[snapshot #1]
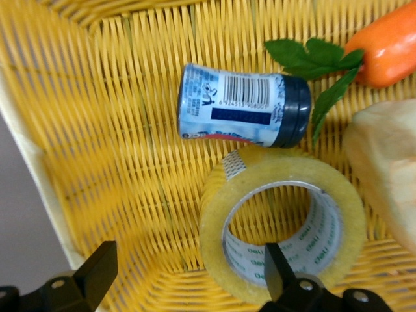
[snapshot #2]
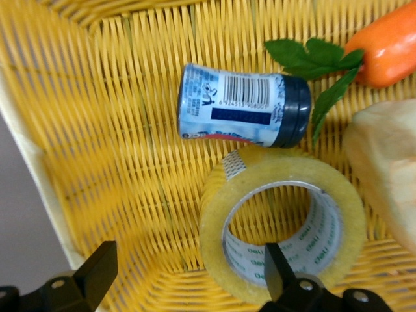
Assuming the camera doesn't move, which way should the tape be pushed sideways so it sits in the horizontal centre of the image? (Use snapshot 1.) left
